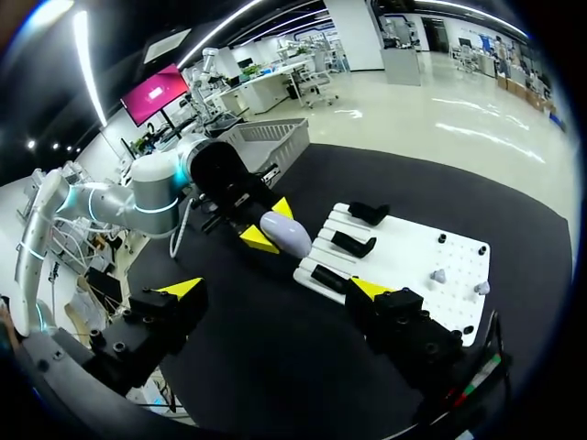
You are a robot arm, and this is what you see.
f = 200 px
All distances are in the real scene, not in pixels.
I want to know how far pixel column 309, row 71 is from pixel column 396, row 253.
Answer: 11.6 ft.
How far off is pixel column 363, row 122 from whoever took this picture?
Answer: 6.6 ft.
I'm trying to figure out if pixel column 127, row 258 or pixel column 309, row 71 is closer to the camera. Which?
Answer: Pixel column 127, row 258.
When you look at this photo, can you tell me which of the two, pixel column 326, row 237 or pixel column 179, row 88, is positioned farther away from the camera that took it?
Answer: Pixel column 179, row 88.
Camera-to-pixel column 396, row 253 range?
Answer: 0.8 ft.
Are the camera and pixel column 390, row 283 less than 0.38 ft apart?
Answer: Nope.
